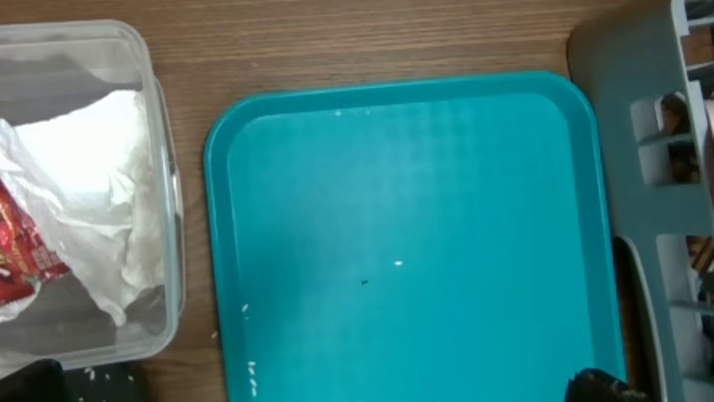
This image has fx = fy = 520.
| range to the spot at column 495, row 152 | 16 inches |
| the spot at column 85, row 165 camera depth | 13 inches |
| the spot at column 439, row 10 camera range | 16 inches |
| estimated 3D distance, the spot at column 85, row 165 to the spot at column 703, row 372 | 18 inches |
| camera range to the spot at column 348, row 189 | 16 inches |
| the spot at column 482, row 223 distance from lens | 16 inches |
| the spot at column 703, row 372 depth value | 15 inches |
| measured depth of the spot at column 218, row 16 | 15 inches |
